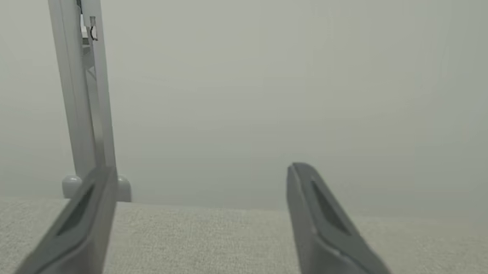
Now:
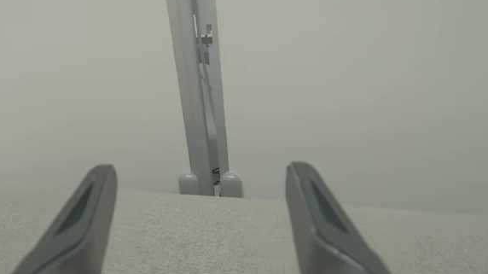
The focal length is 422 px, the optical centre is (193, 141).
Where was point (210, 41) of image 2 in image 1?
[94, 39]
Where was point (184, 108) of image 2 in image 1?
[67, 109]
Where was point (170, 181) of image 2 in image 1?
[53, 184]
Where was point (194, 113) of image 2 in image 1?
[78, 115]
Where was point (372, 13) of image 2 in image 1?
[256, 18]
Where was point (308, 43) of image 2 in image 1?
[195, 46]
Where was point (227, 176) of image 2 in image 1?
[115, 181]
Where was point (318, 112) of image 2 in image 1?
[206, 116]
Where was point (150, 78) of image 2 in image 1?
[29, 74]
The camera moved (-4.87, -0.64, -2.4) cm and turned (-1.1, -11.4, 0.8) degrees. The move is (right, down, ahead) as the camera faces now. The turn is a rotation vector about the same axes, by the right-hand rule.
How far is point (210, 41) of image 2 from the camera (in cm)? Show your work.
Same point in image 1: (94, 39)
Lens distortion: small
Corrected for the turn = (94, 39) rotated by (1.1, 11.4, -0.8) degrees = (178, 34)
Disparity in x = 178 - 210 = -32 px
Pixels from centre = 178 - 193 = -15 px
Depth = (focal length · move right - pixels from centre · move ahead) / disparity = (422 · (-4.87) - (-15) · (-2.4)) / (-32) = (-2055.14 - 36) / (-32) = -2091.14 / (-32) = 65.3 cm
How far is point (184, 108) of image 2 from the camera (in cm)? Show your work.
Same point in image 1: (67, 109)
Lens distortion: small
Corrected for the turn = (67, 109) rotated by (1.1, 11.4, -0.8) degrees = (154, 103)
Disparity in x = 154 - 184 = -30 px
Pixels from centre = 154 - 193 = -39 px
Depth = (focal length · move right - pixels from centre · move ahead) / disparity = (422 · (-4.87) - (-39) · (-2.4)) / (-30) = (-2055.14 - 93.6) / (-30) = -2148.74 / (-30) = 71.6 cm
